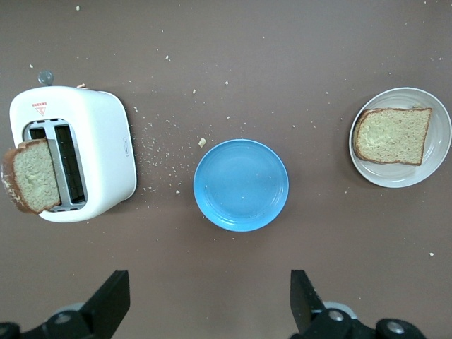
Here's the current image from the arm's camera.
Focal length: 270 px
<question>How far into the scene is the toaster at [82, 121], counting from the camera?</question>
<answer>Roughly 16.7 inches from the viewpoint.</answer>
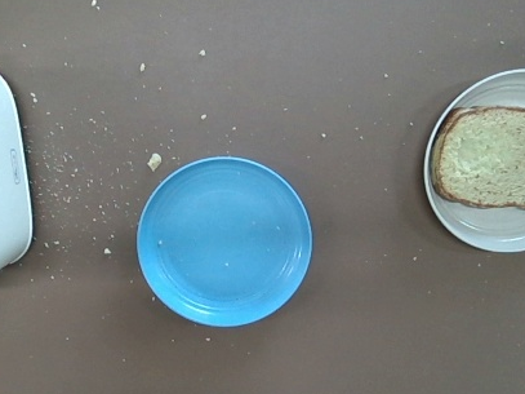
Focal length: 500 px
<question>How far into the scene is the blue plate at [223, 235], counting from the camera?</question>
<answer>Roughly 23.1 inches from the viewpoint.</answer>
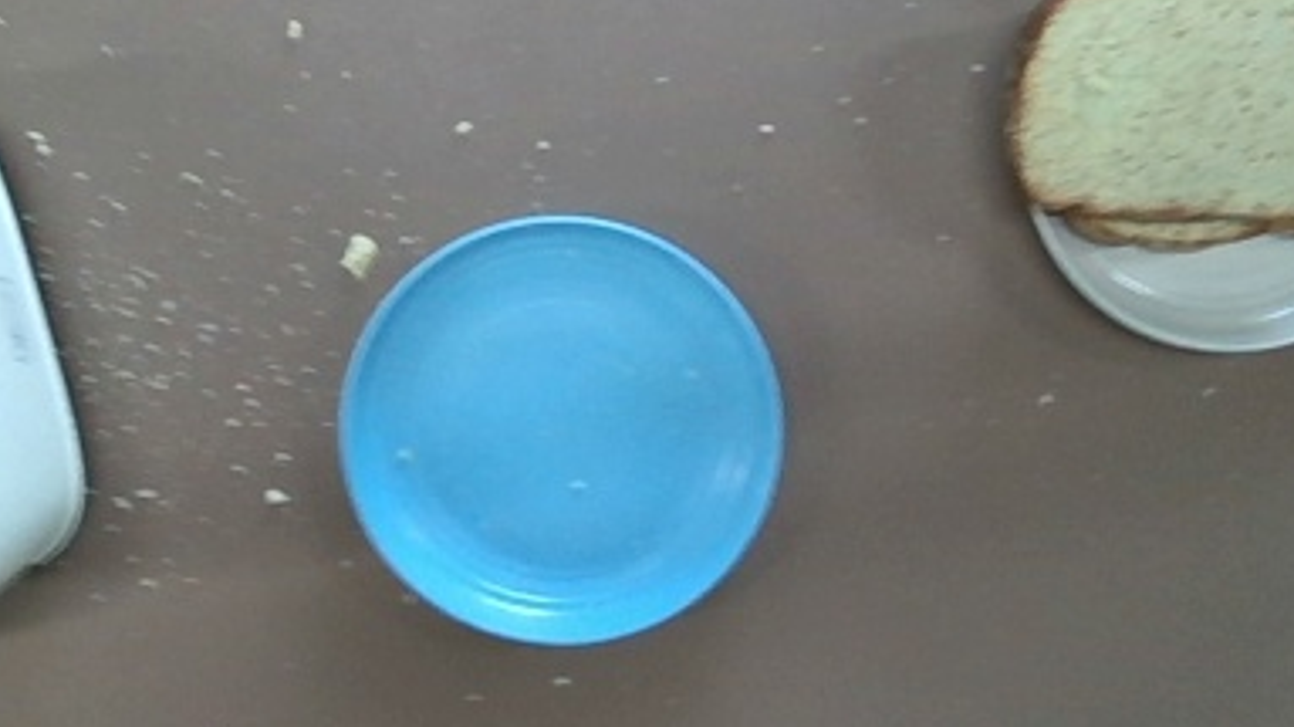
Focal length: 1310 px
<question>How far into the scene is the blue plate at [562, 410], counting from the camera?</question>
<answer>Roughly 23.9 inches from the viewpoint.</answer>
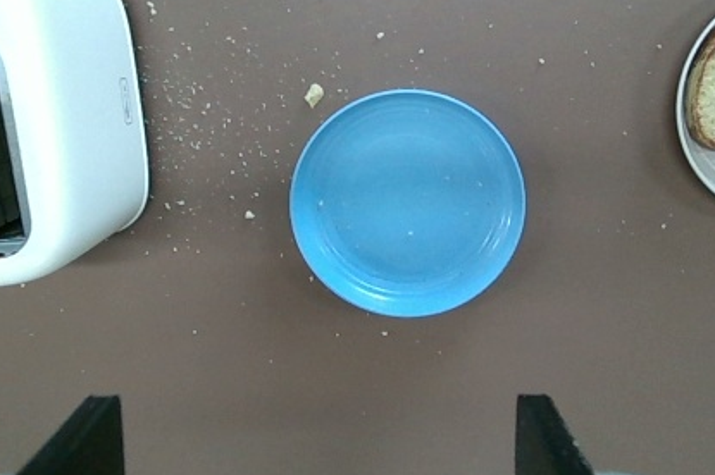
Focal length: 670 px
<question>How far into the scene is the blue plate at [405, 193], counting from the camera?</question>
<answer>Roughly 22.9 inches from the viewpoint.</answer>
